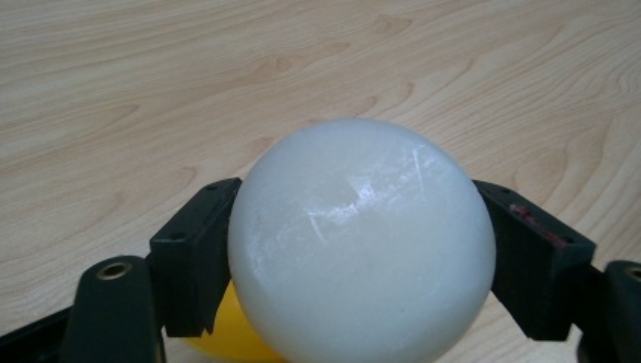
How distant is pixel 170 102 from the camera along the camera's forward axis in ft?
0.726

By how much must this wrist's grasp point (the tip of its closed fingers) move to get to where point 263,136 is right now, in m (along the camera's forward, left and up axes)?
(0.101, 0.047, 0.037)

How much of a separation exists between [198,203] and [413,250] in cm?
5.2

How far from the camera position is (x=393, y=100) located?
239 millimetres

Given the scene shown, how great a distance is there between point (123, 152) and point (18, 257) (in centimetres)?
7.4

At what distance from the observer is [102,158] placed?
19.7 cm

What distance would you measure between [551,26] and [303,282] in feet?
1.172

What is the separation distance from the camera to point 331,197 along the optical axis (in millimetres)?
74

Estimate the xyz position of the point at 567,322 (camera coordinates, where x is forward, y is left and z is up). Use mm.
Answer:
(69, -52, -30)

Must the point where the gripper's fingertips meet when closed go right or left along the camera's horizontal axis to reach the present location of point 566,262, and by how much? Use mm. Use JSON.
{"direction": "right", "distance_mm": 40}

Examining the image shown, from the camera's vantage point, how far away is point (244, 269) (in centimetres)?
7.2

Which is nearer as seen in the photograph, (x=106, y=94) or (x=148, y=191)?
(x=148, y=191)

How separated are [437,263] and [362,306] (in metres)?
0.019

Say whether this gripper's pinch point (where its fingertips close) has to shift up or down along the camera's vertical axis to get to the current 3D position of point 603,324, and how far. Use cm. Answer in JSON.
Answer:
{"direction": "down", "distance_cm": 1.9}

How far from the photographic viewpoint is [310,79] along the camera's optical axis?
0.243m

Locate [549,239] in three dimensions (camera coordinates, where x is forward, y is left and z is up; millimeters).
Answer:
(68, -47, -12)

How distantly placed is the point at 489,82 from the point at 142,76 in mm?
259

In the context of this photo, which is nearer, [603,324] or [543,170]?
[603,324]

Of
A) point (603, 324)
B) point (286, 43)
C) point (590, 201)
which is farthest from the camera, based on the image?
point (286, 43)

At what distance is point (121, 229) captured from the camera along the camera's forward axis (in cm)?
17.8

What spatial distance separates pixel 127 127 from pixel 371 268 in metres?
0.201

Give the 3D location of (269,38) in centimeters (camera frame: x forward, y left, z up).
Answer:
(25.9, 4.0, 11.4)

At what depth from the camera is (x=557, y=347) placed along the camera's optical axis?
168 millimetres

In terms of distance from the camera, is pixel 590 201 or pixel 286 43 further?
pixel 286 43

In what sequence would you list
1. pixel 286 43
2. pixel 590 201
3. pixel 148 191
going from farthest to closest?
pixel 286 43 → pixel 590 201 → pixel 148 191

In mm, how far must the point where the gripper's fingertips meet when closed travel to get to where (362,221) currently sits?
42

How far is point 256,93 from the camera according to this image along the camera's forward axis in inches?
9.13
